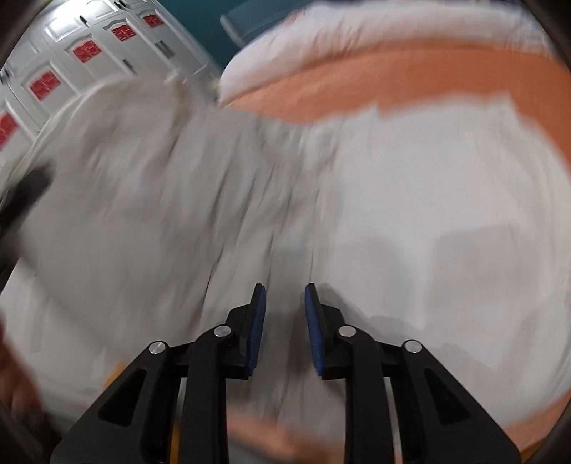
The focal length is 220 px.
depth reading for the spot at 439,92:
254 mm.
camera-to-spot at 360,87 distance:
382 mm.
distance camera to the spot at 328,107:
390 mm.
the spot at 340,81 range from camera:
450 mm.
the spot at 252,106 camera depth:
671 mm.
